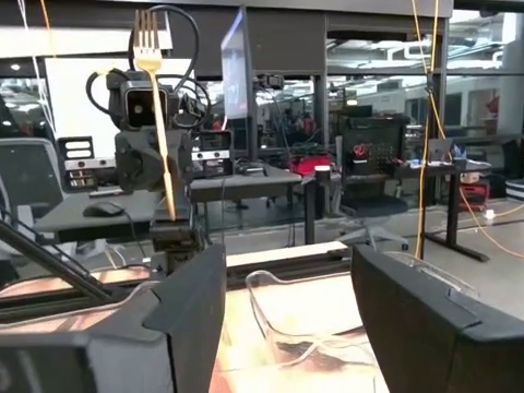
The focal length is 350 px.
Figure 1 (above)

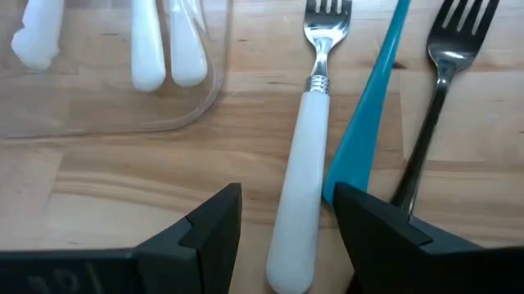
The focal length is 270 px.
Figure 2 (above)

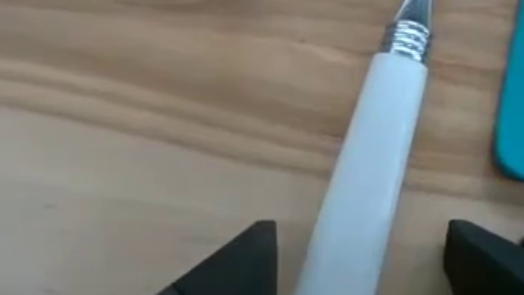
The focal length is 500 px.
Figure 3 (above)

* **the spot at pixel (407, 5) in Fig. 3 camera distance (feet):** 0.4
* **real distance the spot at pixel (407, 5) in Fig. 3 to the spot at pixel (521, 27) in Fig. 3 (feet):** 0.1
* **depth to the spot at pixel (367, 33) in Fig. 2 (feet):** 0.4
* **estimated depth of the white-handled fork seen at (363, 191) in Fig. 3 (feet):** 0.3
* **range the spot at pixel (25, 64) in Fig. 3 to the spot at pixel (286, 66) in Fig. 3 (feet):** 0.2
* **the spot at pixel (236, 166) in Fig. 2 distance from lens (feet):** 0.4
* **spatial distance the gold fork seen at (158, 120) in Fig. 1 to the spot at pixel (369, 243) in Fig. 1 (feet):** 10.3
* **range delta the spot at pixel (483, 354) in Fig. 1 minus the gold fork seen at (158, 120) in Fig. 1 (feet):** -1.1
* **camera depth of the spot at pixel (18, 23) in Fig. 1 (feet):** 9.7
